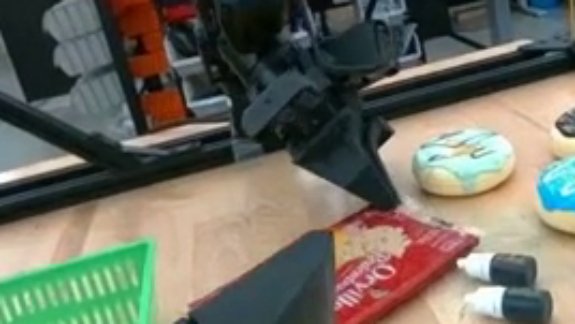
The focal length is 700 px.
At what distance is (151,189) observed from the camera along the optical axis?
0.715m

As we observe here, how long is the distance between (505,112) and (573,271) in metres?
0.301

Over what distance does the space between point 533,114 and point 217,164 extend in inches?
12.67

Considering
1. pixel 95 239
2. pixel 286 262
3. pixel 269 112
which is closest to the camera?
pixel 286 262

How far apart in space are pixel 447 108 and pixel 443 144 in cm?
17.4

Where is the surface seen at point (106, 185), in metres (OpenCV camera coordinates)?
(-0.176, 0.023, 0.727)

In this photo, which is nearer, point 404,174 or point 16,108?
point 404,174

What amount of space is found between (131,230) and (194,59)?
171.3cm

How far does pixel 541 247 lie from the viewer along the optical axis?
0.436m

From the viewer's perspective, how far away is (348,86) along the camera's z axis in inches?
21.87

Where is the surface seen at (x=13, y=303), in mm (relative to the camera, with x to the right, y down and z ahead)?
(-167, 88, 465)

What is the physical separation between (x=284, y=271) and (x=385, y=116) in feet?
2.167

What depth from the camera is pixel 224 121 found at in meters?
0.843

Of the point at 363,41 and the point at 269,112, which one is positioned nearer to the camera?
the point at 269,112

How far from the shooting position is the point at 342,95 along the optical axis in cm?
55.3

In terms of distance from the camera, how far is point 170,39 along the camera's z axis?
230.0 cm

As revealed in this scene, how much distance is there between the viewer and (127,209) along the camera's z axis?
68.2cm

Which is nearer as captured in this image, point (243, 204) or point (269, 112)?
point (269, 112)

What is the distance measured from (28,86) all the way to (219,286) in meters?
4.491

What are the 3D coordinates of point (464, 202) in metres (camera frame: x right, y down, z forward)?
(0.136, 0.031, 0.520)

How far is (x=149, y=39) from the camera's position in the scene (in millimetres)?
2689

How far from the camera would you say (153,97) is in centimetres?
279.3

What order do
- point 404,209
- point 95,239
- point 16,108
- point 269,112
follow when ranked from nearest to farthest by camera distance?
point 269,112
point 404,209
point 95,239
point 16,108
